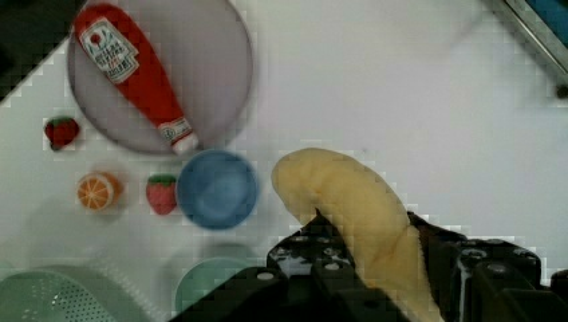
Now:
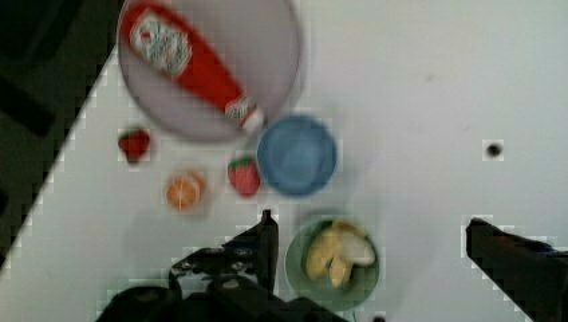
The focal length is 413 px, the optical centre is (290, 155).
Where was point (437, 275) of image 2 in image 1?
hidden
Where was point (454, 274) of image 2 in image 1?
hidden
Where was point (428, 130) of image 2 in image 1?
[503, 123]
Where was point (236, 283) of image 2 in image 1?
on the gripper
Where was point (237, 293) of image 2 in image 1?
on the gripper
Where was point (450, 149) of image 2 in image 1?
[520, 148]
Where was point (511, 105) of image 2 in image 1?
out of view
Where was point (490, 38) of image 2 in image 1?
out of view
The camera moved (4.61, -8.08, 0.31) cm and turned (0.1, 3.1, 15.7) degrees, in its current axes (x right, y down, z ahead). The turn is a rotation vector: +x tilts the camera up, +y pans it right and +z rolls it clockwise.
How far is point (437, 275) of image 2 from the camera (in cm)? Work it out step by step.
In image 1: hidden, so can't triangulate
Depth ≈ 57.9 cm
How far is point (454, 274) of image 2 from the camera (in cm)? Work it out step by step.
In image 1: hidden, so can't triangulate
Depth ≈ 58.2 cm
